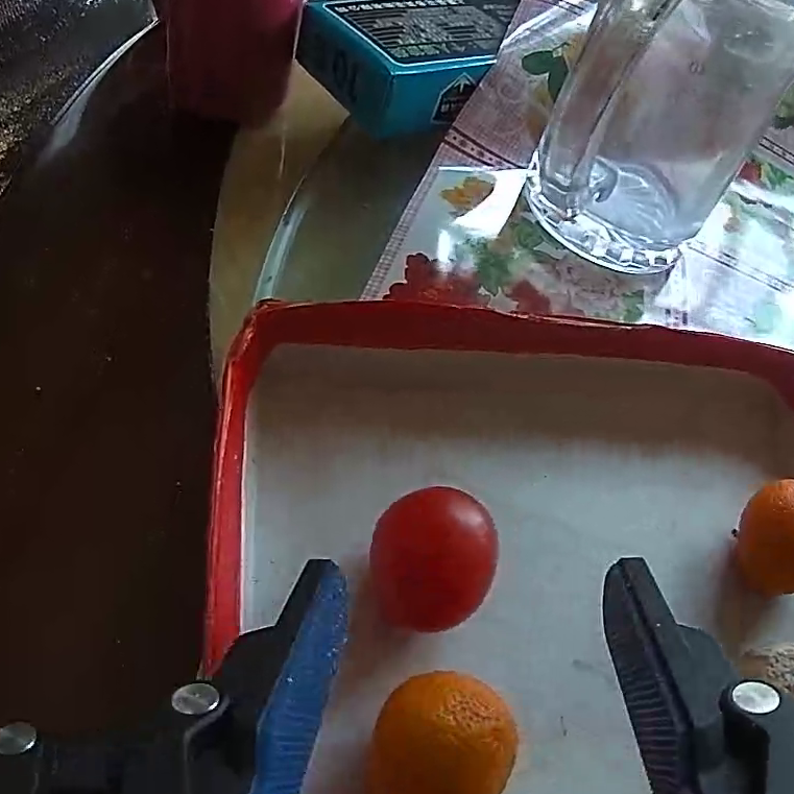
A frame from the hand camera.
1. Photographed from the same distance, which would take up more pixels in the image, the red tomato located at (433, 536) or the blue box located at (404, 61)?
the blue box
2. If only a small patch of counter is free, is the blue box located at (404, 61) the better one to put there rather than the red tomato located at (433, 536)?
no
